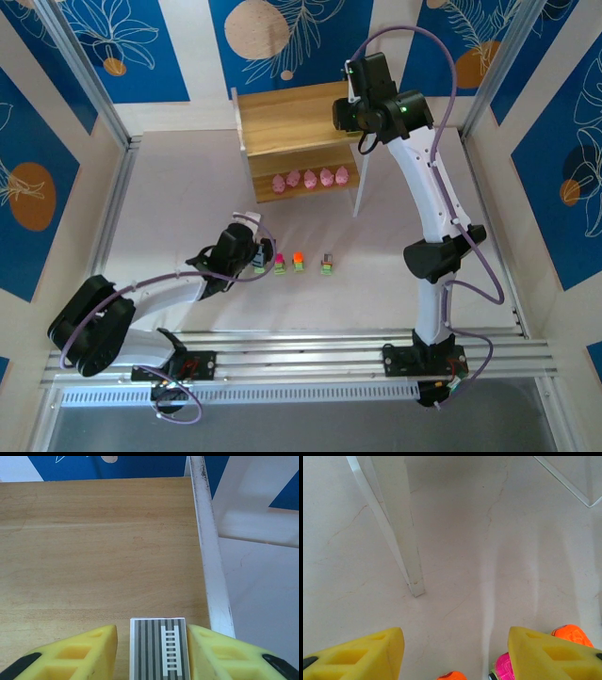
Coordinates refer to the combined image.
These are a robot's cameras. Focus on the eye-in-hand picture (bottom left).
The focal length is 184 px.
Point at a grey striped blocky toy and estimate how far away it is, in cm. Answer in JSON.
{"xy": [158, 647], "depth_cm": 8.0}
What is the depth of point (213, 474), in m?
0.359
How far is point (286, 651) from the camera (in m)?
0.409
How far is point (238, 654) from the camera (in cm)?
6.8
